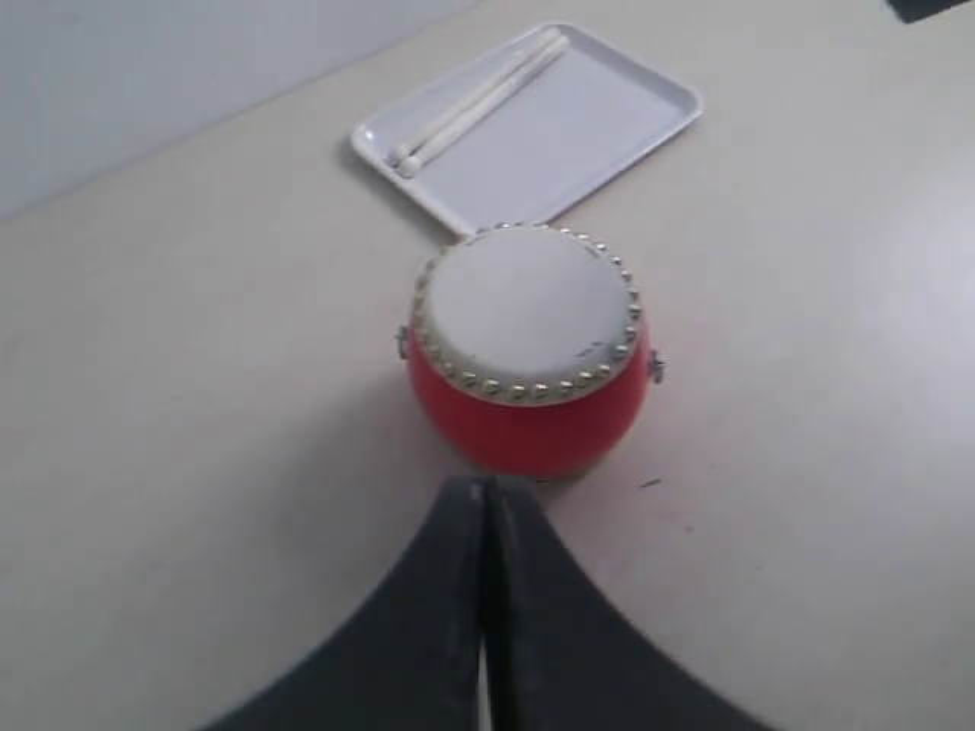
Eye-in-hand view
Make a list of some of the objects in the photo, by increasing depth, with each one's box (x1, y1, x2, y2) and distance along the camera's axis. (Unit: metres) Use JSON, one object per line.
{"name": "red drum", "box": [401, 224, 663, 478], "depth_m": 0.372}
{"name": "white drumstick", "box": [399, 37, 570, 178], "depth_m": 0.629}
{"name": "white tray", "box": [352, 23, 702, 235], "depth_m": 0.639}
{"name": "white drumstick", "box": [388, 27, 561, 166], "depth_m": 0.685}

